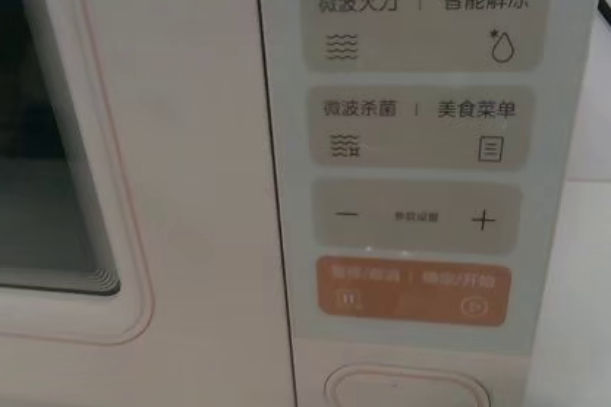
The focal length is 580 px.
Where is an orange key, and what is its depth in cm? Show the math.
Location: (412, 289)
Edge pixels: (317, 285), (508, 296)
Size in pixels = √((508 - 317)² + (296 - 285)²) = 191 px
Real size ≈ 6.0 cm
Depth = focal length × real size / size in pixels = 580 × 6.0 / 191 = 18.2 cm
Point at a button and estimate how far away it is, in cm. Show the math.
Location: (412, 398)
Edge pixels: (327, 390), (490, 406)
Size in pixels = √((490 - 327)² + (406 - 390)²) = 164 px
Real size ≈ 5.8 cm
Depth = focal length × real size / size in pixels = 580 × 5.8 / 164 = 20.5 cm
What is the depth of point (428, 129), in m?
0.154
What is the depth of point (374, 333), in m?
0.193
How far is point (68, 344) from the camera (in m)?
0.231
